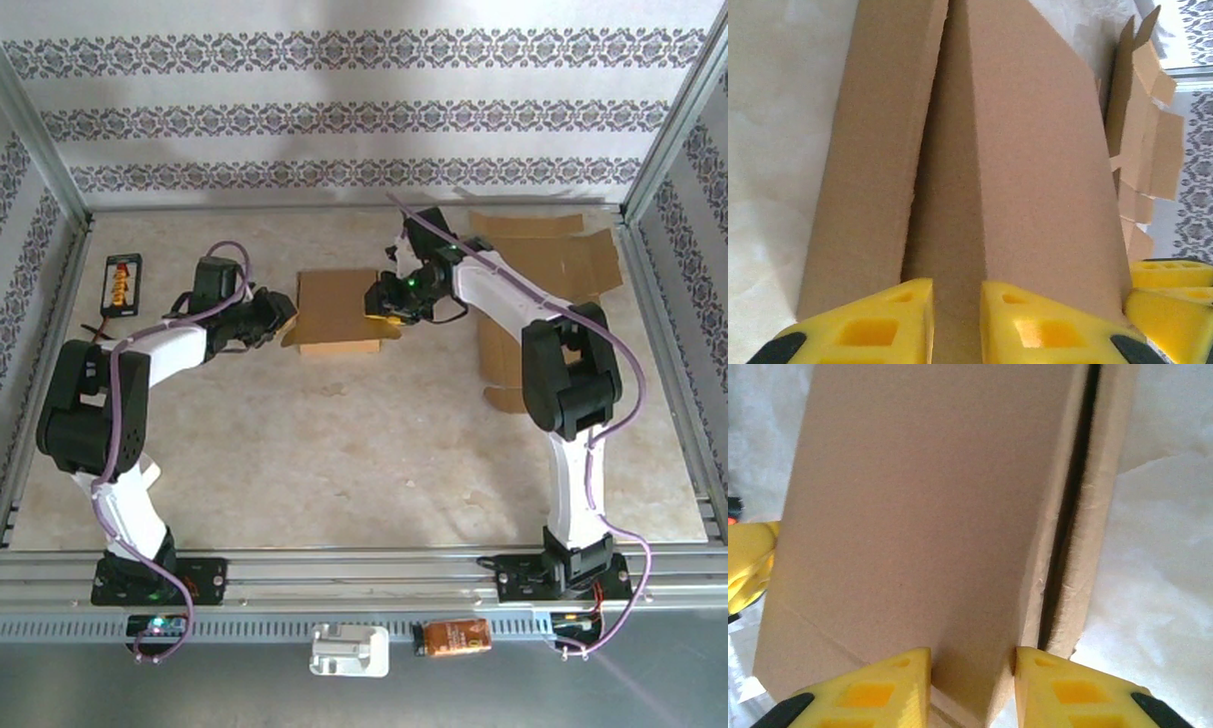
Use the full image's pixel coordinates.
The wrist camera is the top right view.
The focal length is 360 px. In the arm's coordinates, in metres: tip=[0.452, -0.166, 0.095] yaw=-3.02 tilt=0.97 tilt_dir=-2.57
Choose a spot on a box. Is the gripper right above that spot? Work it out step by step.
Box: at (1034, 127)
Where the gripper would land: (897, 276)
Offset right in the picture ≈ 0.057 m
Offset up in the picture ≈ 0.045 m
Picture right, in the arm's axes = (cos(yaw), sin(yaw)) = (cos(-3.02), sin(-3.02)) = (-0.993, -0.121)
Picture up, in the arm's axes = (-sin(yaw), cos(yaw)) = (0.121, -0.993)
Move = offset right * picture right + offset up * picture up = 0.057 * (-0.993, -0.121) + 0.045 * (0.121, -0.993) = (-0.051, -0.052) m
New position = tip + move = (0.452, -0.166) + (-0.051, -0.052) = (0.401, -0.218) m
Length of the move = sqrt((-0.051)^2 + (-0.052)^2) = 0.073 m
Lined up (within 0.02 m)? 0.073 >= 0.02, so no
